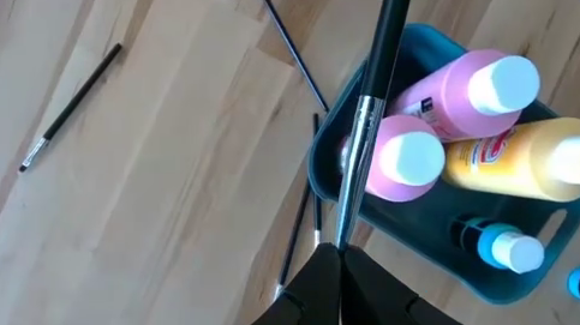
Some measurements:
[request] I need the width of the small blue white-capped bottle near (494, 240). Answer in cm. Reply in plain English.
[reply] Approximately 3.3 centimetres.
